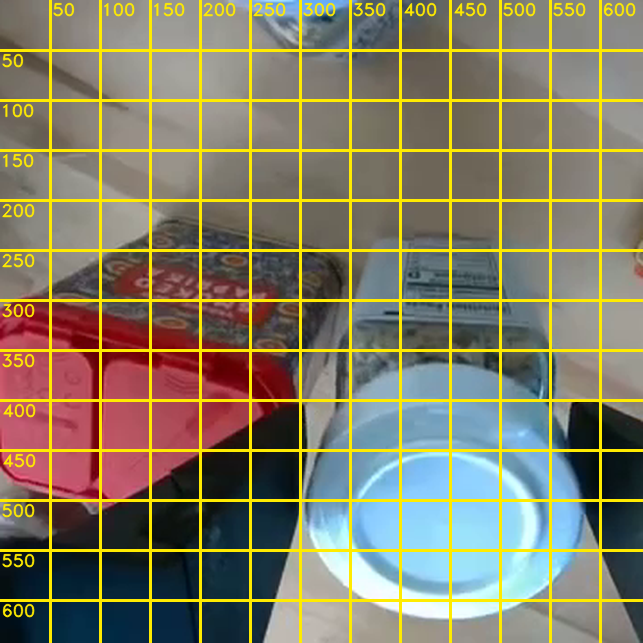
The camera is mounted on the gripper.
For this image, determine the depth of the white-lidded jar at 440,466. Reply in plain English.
The white-lidded jar at 440,466 is at a depth of 0.087 meters.
